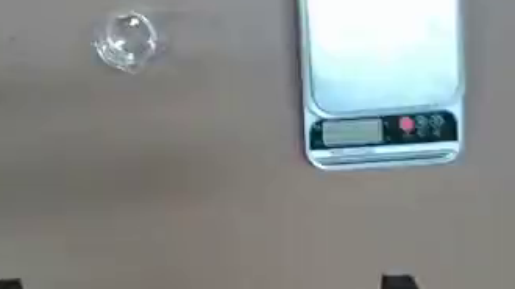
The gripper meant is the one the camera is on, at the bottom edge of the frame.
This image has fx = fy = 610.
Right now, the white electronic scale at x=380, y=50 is 410 millimetres from the gripper tips.
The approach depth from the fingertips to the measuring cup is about 418 millimetres.
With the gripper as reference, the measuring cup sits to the left.
